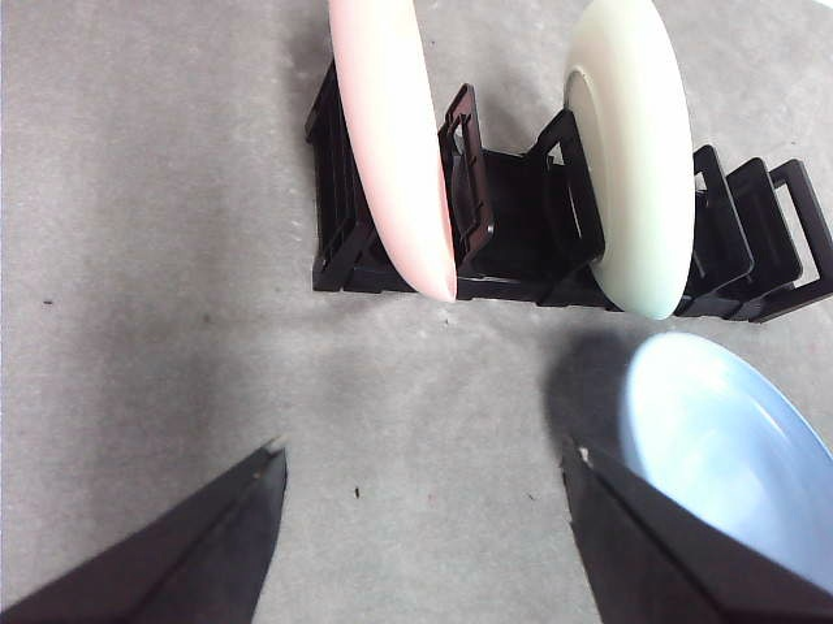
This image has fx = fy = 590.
EE-frame delta to the pink plate at (391, 130) ... Left by 1.6 cm, up by 5.6 cm, forward by 14.9 cm.
the rack at (521, 247) L/R ... Right.
the blue plate at (723, 455) offset from gripper (L/R) ... Right by 18.9 cm.
the rack at (521, 247) z-depth ... 41.7 cm.
